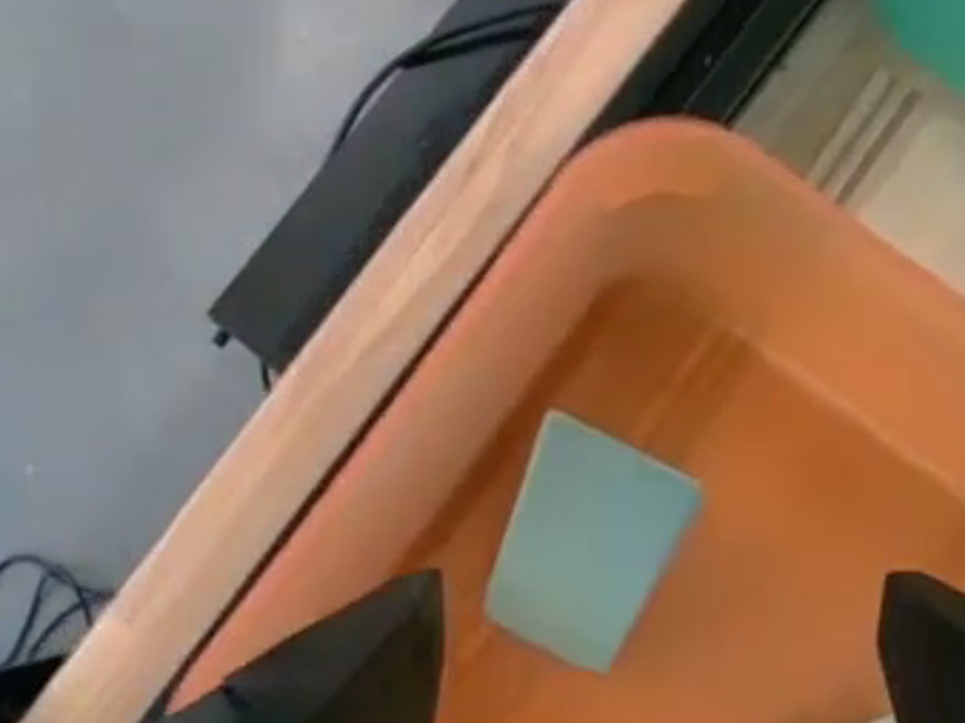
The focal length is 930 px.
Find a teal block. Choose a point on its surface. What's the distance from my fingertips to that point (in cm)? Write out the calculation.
Where the fingertips would meet: at (681, 619), depth: about 11.0 cm
Teal block: at (603, 510), depth: about 16.0 cm
Forward = object depth - fingertip depth = 16.0 - 11.0 = 5.0 cm
Right of the fingertips: about -0.9 cm
Down from the fingertips: about -1.0 cm
Total distance = sqrt(forward^2 + right^2 + down^2) = sqrt(5.0^2 + (-0.9)^2 + (-1.0)^2) = 5.2 cm
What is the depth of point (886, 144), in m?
0.195
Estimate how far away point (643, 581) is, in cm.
16.8
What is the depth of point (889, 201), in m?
0.195
